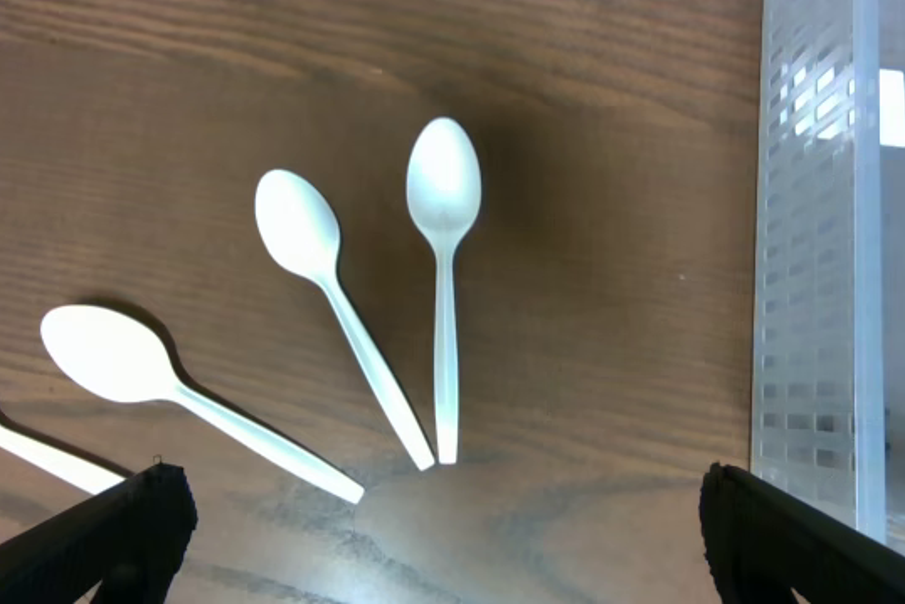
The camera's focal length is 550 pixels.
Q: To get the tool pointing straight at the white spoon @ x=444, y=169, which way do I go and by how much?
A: 0.2 centimetres right / 1.1 centimetres up
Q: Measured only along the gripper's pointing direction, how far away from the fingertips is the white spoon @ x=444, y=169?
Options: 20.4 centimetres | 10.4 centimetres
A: 20.4 centimetres
